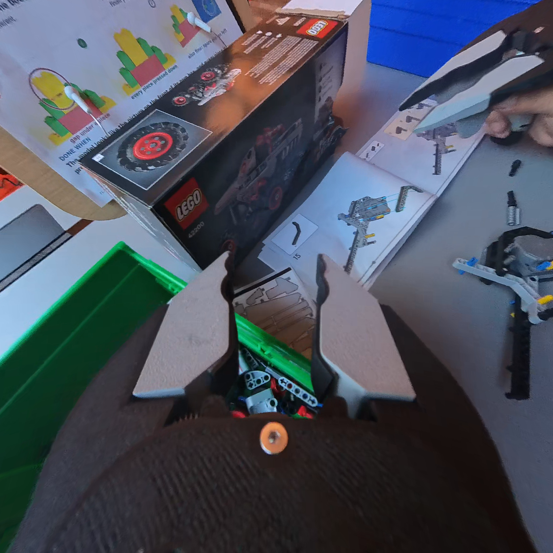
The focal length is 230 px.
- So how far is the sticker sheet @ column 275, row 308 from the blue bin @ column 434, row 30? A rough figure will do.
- 0.48 meters
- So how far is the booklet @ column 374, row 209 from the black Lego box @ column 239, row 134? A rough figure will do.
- 0.18 meters
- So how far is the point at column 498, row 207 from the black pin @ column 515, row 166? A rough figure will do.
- 0.07 meters
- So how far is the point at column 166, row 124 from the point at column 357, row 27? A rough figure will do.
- 0.58 meters
